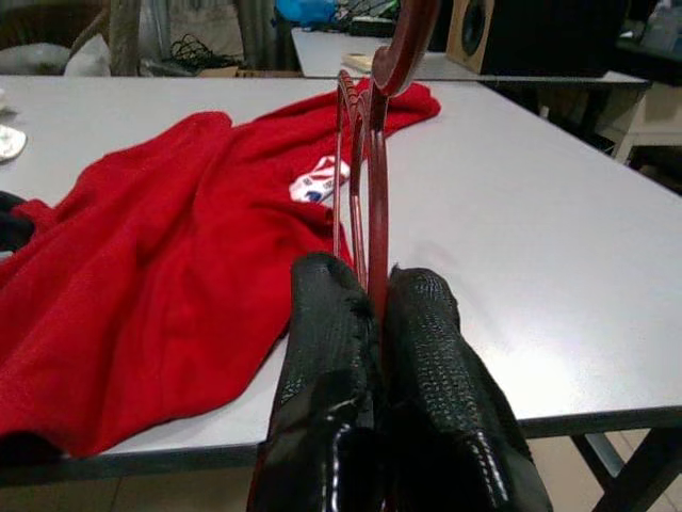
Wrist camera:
delta depth pixel (280, 153) vs pixel (535, 347) in centimeters? Answer in JSON.
=> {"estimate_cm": 19.3}
Is it pixel (505, 328) or pixel (658, 59) that's closer to the camera? Answer in JSON.
=> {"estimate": "pixel (505, 328)"}
camera to pixel (236, 355) longer than camera to pixel (632, 133)? Answer in JSON.
=> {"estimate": false}
Need depth of pixel (224, 456) from the camera. Report lengths in centimeters. Answer in JSON.
=> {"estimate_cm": 18.1}
What's the length of the vector from pixel (632, 133) to pixel (236, 355) in centimeters? Answer in JSON.
=> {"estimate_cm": 105.4}
